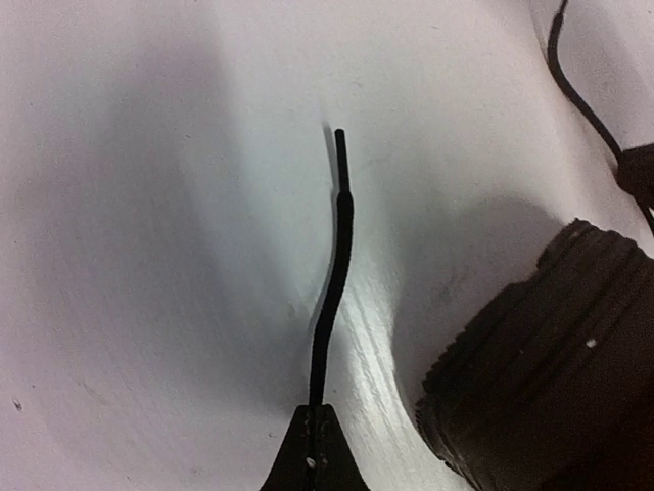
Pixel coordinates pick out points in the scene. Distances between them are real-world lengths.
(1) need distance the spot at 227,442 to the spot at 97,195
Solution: About 8.5 centimeters
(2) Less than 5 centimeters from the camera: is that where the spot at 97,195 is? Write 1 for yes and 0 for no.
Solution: 0
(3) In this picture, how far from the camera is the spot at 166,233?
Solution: About 9.1 centimeters
